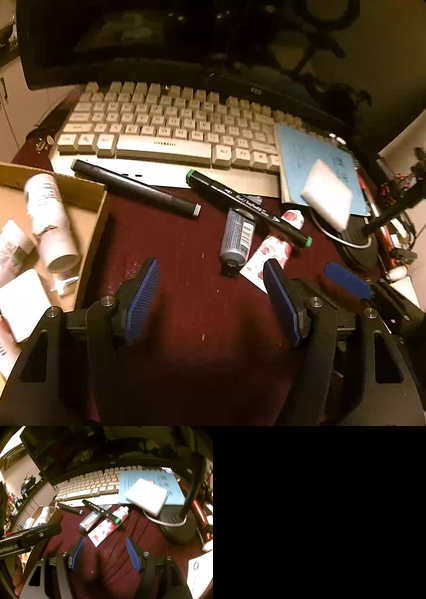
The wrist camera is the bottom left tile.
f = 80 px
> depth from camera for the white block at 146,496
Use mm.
approx. 149 mm
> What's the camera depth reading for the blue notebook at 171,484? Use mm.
approx. 152 mm
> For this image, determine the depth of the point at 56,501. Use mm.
approx. 300 mm
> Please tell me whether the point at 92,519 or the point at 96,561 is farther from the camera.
the point at 92,519
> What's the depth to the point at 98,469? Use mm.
approx. 278 mm
